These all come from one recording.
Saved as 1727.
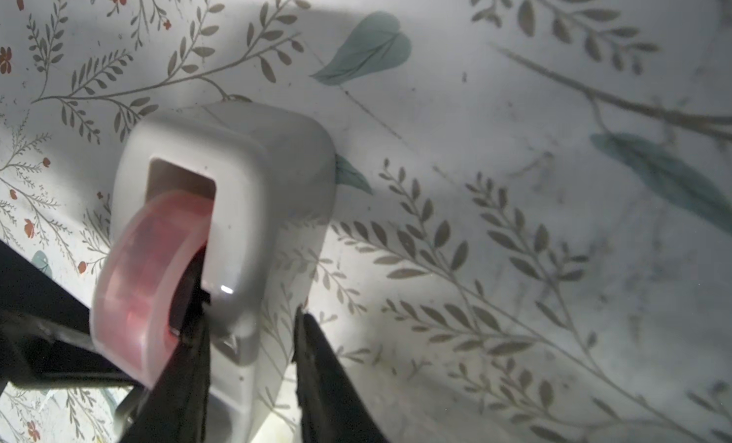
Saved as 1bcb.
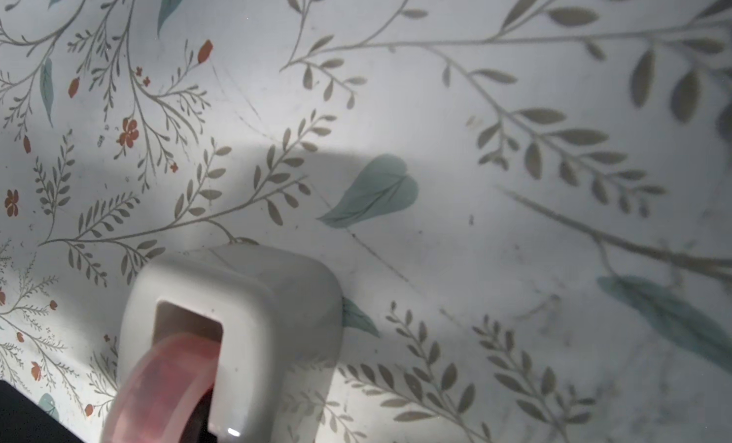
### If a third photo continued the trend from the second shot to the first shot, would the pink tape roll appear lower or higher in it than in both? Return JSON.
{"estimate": "higher"}

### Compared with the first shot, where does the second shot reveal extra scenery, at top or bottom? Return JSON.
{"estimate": "top"}

